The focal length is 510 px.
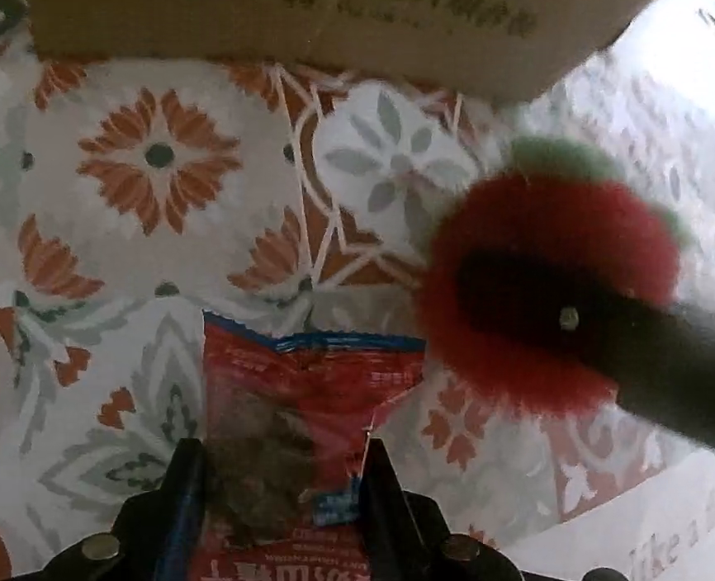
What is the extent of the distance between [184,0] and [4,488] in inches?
6.26

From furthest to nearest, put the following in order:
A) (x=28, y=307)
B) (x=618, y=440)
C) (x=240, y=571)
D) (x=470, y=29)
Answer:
(x=618, y=440)
(x=470, y=29)
(x=28, y=307)
(x=240, y=571)

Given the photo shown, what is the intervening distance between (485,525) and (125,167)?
0.572 ft

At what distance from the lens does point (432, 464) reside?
162 mm

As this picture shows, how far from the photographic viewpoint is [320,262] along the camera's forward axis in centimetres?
16.7

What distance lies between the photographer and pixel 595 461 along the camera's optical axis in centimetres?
19.7

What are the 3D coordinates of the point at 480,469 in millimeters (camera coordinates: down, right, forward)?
(63, 46, 170)

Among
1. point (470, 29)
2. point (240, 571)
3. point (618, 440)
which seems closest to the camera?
point (240, 571)

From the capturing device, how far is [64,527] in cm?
10.8

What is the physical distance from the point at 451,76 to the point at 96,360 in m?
0.185

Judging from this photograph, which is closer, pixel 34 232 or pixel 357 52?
pixel 34 232

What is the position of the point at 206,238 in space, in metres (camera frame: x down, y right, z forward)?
(-0.017, -0.046, 0.153)

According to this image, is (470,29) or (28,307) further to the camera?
(470,29)

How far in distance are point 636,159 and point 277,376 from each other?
297 mm

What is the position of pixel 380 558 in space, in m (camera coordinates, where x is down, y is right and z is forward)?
(0.051, 0.006, 0.088)

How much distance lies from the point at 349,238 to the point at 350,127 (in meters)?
0.049

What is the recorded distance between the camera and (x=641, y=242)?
113 mm

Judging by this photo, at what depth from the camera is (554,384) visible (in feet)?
0.393

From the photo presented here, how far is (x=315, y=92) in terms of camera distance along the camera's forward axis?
0.191m

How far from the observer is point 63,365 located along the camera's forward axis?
0.401 feet

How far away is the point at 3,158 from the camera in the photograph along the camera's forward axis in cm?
13.1

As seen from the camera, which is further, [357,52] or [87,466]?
[357,52]

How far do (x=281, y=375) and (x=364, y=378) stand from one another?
0.062ft
